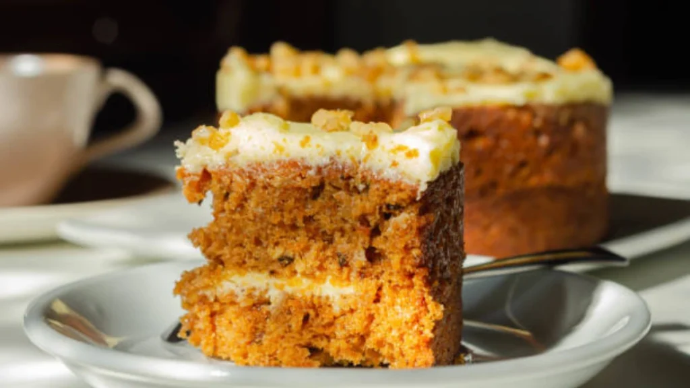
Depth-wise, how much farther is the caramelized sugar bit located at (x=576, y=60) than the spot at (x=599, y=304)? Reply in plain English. The distance from the camera to the caramelized sugar bit located at (x=576, y=60) exceeds that to the spot at (x=599, y=304) by 15.8 centimeters.
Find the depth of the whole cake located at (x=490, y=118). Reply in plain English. The distance from the camera to the whole cake located at (x=490, y=118) is 55.4 centimeters.
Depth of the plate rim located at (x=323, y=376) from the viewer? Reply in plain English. The distance between the lens and the plate rim located at (x=323, y=376) is 37.2 centimeters.
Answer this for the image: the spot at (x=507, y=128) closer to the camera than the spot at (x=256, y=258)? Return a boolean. False
